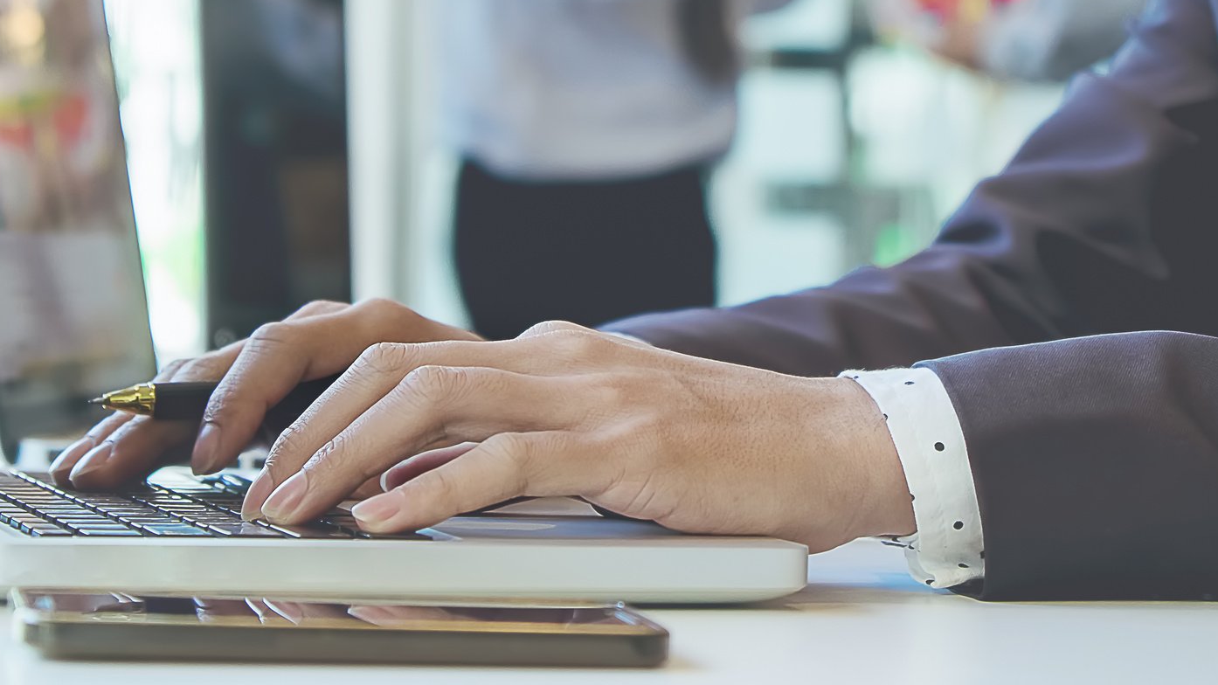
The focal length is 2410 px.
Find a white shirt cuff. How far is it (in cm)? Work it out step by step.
Position in the image: (932, 474)
Edge pixels: (903, 369), (961, 584)
Size in pixels = √((961 - 903)² + (584 - 369)²) = 223 px
Actual size ≈ 5.4 cm
Distance from the camera = focal length × actual size / size in pixels = 2410 × 5.4 / 223 = 58.4 cm
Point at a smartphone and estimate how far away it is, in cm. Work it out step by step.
Position in the image: (335, 630)
Edge pixels: (17, 620), (663, 640)
Size in pixels = √((663 - 17)² + (640 - 620)²) = 646 px
Actual size ≈ 12.7 cm
Distance from the camera = focal length × actual size / size in pixels = 2410 × 12.7 / 646 = 47.4 cm
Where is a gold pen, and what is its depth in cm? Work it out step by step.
Position in the image: (199, 401)
Edge pixels: (92, 401), (314, 401)
Size in pixels = 314 - 92 = 222 px
Actual size ≈ 5.8 cm
Distance from the camera = focal length × actual size / size in pixels = 2410 × 5.8 / 222 = 63.0 cm
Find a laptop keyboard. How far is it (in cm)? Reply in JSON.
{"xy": [129, 508], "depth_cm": 57.6}
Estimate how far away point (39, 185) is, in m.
0.879
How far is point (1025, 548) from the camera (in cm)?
57.1
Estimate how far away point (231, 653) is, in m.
0.467
